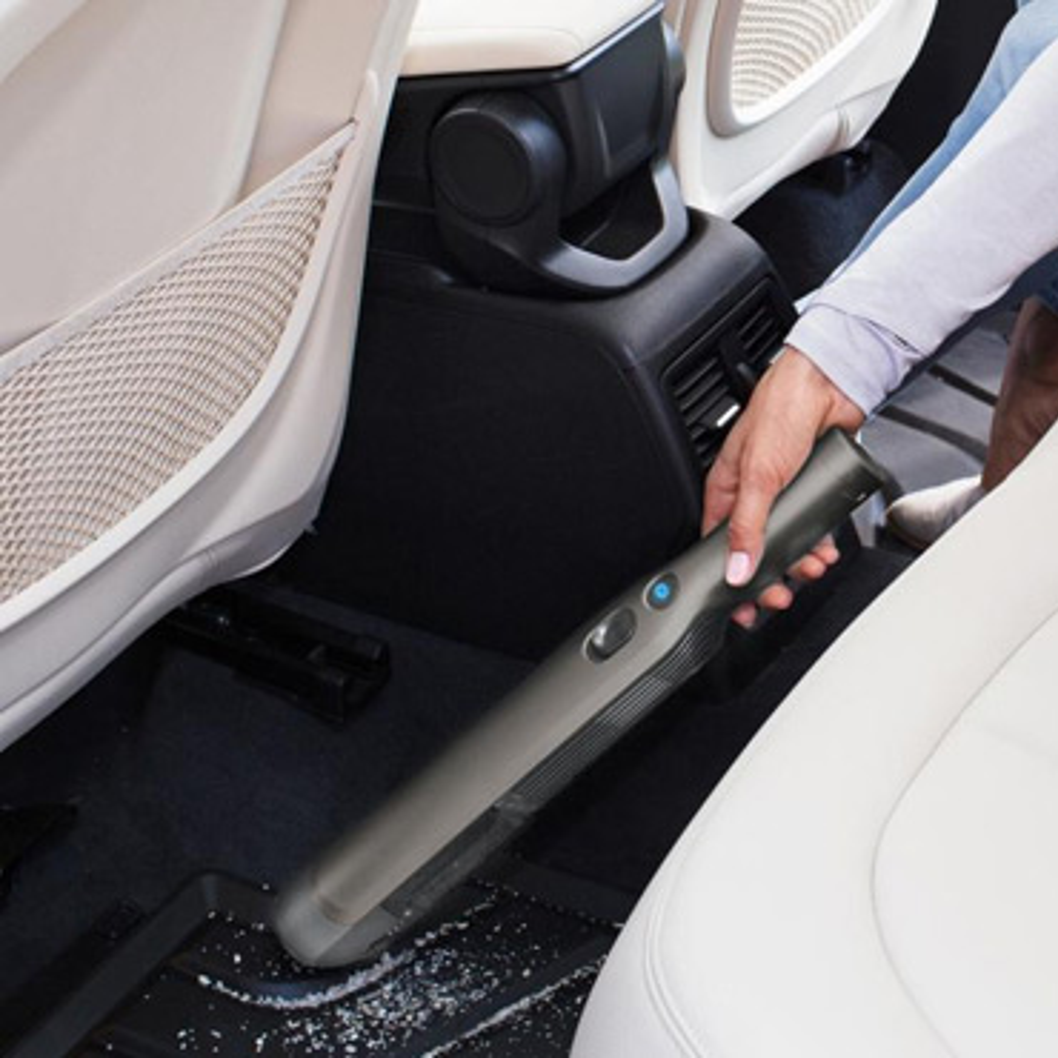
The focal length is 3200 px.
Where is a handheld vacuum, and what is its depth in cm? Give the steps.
Location: (550, 727)
Edge pixels: (293, 950), (864, 453)
Size in the image = sqrt((864 - 293)^2 + (950 - 453)^2) = 757 px
Real size: about 43.8 cm
Depth = focal length * real size / size in the image = 3200 * 43.8 / 757 = 185.2 cm
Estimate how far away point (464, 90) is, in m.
1.829
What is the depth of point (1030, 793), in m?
1.513
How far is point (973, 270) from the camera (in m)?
1.909
